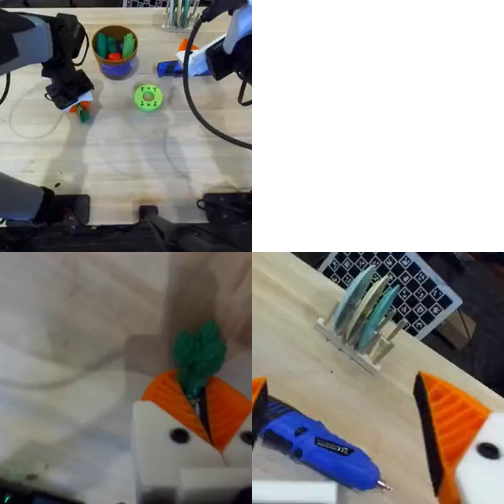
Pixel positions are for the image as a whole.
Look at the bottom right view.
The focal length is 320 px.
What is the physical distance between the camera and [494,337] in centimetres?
255.1

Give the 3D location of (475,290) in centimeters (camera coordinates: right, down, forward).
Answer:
(80.2, -73.1, 278.0)

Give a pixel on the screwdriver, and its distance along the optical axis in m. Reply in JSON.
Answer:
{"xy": [322, 447], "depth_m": 0.370}

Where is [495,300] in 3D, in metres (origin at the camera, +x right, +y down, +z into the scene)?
(0.993, -0.669, 2.882)

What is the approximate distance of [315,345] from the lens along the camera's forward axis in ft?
1.61

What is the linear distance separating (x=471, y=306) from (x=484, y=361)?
21.25 inches

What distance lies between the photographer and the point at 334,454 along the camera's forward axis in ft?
1.23

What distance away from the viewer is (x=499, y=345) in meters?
2.53

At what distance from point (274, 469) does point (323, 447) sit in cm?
6.5

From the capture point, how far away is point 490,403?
652 millimetres

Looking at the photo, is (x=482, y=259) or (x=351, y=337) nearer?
(x=351, y=337)

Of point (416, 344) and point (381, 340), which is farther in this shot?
point (416, 344)

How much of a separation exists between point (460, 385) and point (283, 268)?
387 millimetres

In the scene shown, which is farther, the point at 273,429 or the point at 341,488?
the point at 341,488

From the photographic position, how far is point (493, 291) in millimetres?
2942

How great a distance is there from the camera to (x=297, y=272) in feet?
1.80

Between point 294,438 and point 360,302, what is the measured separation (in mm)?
209

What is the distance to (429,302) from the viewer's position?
146.7cm
